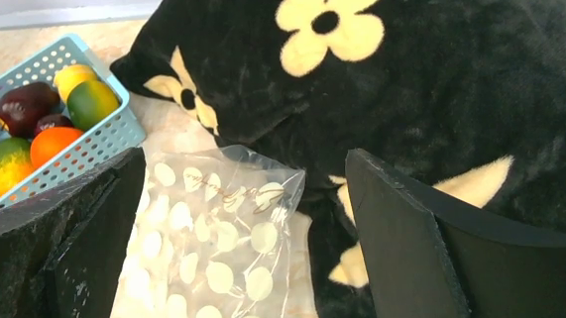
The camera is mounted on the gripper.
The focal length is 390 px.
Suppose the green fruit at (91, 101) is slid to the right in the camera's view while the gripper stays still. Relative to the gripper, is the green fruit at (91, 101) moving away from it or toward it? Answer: toward it
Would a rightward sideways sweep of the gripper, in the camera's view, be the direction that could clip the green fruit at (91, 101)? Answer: no
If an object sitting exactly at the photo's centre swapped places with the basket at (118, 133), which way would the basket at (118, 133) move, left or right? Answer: right
